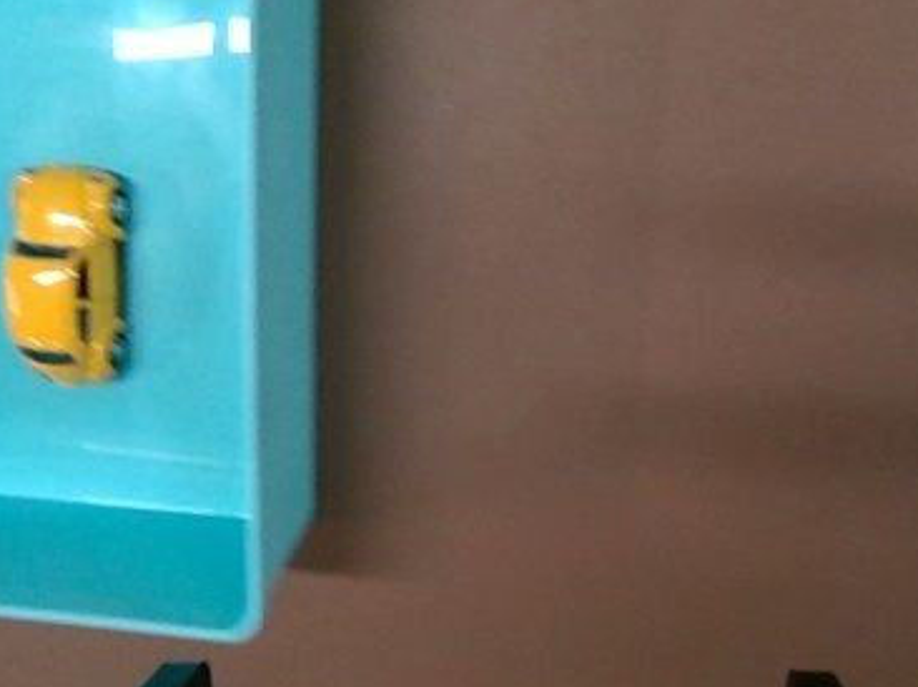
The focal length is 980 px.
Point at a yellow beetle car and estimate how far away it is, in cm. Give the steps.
Pixel: (71, 209)
Edges: (63, 382), (67, 166)
Apparent size = √((67 − 63)² + (382 − 166)²) = 216 px
True size ≈ 10.3 cm
Depth = focal length × true size ÷ apparent size = 980 × 10.3 ÷ 216 = 46.7 cm
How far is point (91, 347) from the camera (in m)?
0.463
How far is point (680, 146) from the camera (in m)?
0.438
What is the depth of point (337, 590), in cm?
50.6
